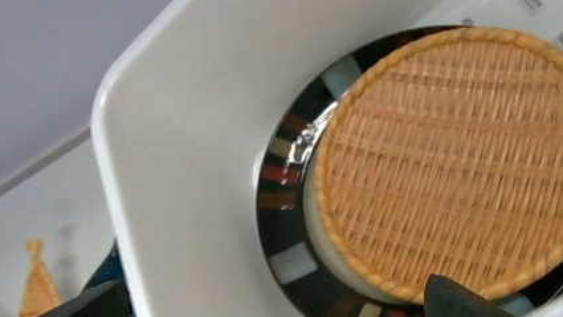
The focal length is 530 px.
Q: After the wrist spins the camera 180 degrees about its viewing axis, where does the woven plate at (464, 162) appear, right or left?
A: left
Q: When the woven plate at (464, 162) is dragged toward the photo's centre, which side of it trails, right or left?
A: right
